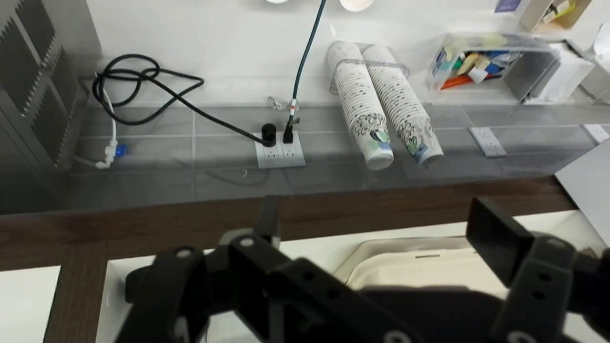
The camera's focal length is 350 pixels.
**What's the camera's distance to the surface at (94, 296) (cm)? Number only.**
31

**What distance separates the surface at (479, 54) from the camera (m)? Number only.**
1.05

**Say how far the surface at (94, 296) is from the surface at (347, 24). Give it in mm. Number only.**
851

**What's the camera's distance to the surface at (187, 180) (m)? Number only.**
0.79

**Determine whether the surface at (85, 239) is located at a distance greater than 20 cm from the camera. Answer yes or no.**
Yes.

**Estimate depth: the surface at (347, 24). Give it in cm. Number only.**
93

